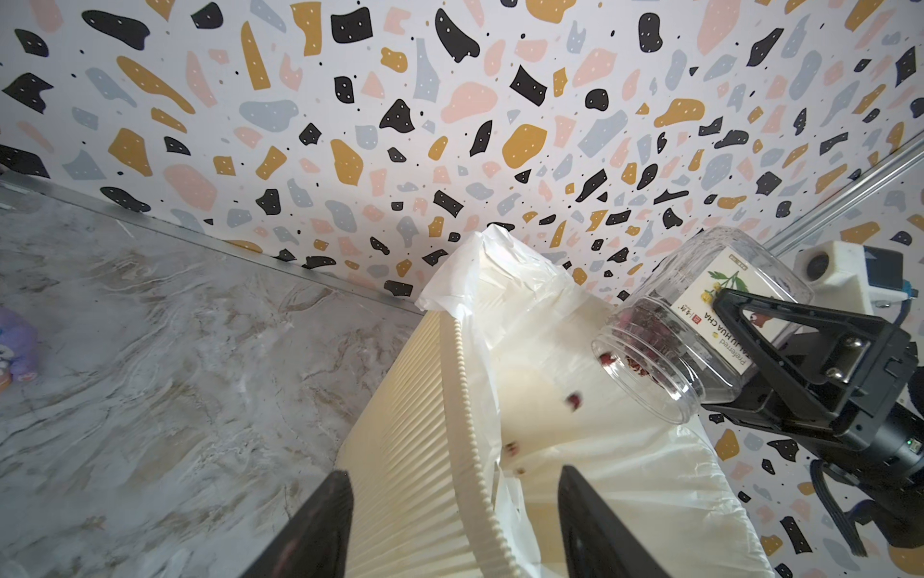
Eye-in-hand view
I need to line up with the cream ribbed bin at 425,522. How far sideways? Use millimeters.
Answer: Left: 15 millimeters
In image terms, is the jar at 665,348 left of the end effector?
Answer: No
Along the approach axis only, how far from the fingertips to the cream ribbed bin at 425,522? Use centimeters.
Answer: 3.4 centimeters
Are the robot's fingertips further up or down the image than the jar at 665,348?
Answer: Down
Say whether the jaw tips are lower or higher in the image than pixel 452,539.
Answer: Higher
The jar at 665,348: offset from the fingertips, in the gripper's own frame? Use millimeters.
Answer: Right: 133 millimeters, down: 30 millimeters and forward: 109 millimeters
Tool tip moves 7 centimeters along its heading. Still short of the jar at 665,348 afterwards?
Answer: Yes
